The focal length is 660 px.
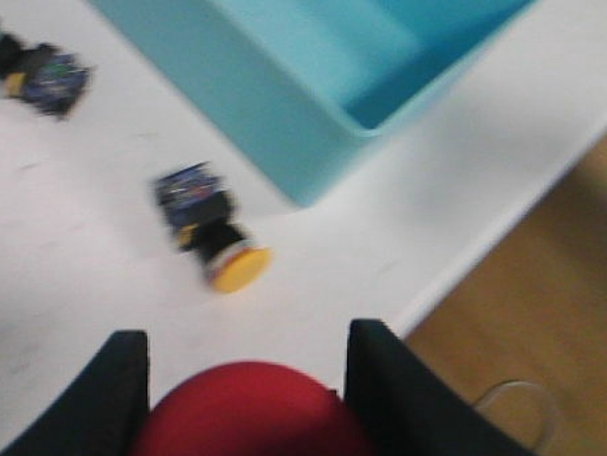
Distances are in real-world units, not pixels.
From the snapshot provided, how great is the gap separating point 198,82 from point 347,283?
16.7 centimetres

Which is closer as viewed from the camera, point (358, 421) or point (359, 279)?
point (358, 421)

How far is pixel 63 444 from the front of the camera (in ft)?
0.232

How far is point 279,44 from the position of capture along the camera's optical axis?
513 mm

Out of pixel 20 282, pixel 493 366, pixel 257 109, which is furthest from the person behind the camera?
pixel 493 366

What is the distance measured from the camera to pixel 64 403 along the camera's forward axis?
0.259ft

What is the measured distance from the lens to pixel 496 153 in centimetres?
54.1

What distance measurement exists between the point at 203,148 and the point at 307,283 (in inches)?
4.60

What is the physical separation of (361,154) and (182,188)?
10.9cm

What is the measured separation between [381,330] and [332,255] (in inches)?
13.26

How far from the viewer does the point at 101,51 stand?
17.92 inches

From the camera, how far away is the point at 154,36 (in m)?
0.439

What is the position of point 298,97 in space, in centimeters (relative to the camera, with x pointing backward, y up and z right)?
(-37.5, 7.6, -0.3)

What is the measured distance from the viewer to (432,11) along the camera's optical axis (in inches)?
21.73

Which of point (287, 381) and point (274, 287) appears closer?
point (287, 381)

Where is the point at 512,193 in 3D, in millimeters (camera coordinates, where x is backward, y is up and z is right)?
(-526, 27, 163)

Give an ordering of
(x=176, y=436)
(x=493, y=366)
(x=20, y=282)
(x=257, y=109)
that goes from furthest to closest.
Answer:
(x=493, y=366) > (x=257, y=109) > (x=20, y=282) > (x=176, y=436)

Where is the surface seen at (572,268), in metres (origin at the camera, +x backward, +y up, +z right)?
(-1.698, -0.097, 0.664)

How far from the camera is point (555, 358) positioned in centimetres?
155.0

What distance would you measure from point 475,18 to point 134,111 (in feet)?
0.942

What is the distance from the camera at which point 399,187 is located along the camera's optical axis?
0.488 m

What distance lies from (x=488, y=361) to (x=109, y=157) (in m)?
1.229

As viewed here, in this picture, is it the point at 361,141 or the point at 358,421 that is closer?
the point at 358,421
